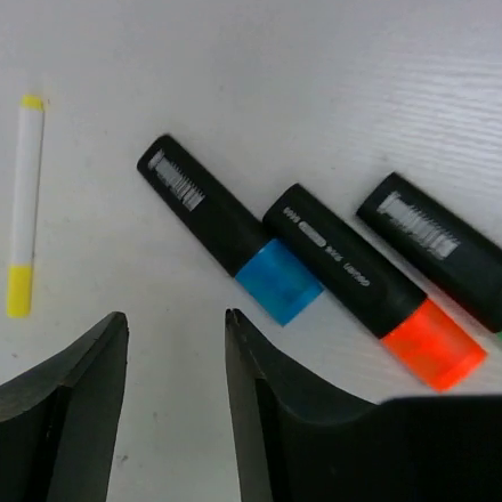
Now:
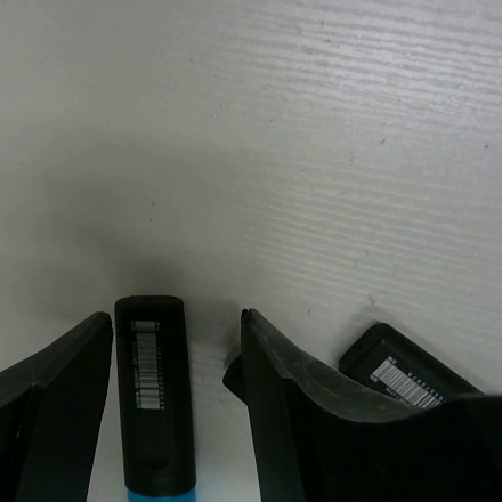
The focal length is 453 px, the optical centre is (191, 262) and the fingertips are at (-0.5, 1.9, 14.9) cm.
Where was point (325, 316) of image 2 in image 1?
[348, 171]
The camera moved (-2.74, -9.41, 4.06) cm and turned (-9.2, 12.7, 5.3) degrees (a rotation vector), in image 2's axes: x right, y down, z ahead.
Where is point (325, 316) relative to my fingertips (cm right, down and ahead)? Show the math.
In image 1: (348, 171)
Lens distortion: small
Corrected for the turn = (348, 171) rotated by (9.2, -12.7, -5.3) degrees = (234, 89)
Shift in y = 89 − 316 = -227 px
Pixels from centre = 89 − 262 = -173 px
Depth = (focal length × move down − pixels from centre × move ahead) ÷ shift = (453 × (-9.41) − (-173) × 4.06) ÷ (-227) = (-4262.73 − (-702.38)) ÷ (-227) = -3560.35 ÷ (-227) = 15.7 cm
Right of the camera = (x − centre x) × depth ÷ focal length = (325 − 191) × 15.7 ÷ 453 = 4.6 cm
Down from the camera = (y − centre y) × depth ÷ focal length = (316 − 262) × 15.7 ÷ 453 = 1.9 cm
Offset = (right, down, depth) − fingertips = (4.6, 1.9, 15.7) − (-0.5, 1.9, 14.9) = (5.1, 0.0, 0.8) cm
Between the fingers? no
